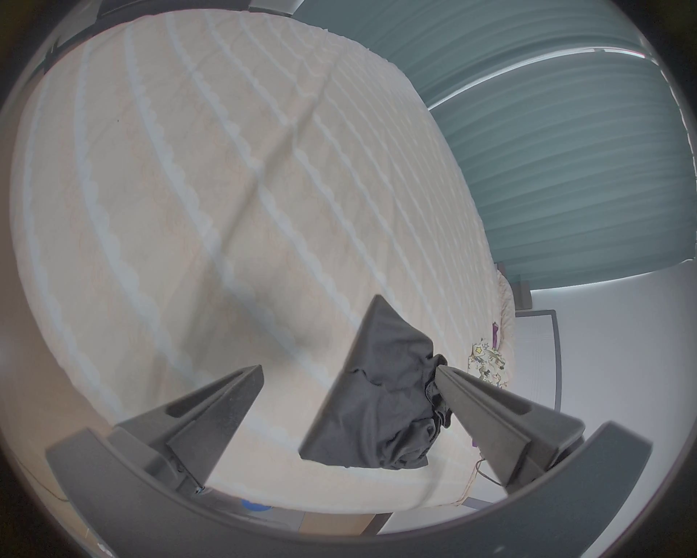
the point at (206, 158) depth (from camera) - 13.2 cm.
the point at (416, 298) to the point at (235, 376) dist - 31.8 cm.
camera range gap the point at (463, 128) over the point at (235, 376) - 88.5 cm.
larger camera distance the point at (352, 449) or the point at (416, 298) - The point at (416, 298).
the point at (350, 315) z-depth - 22.8 cm.
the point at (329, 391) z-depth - 19.3 cm.
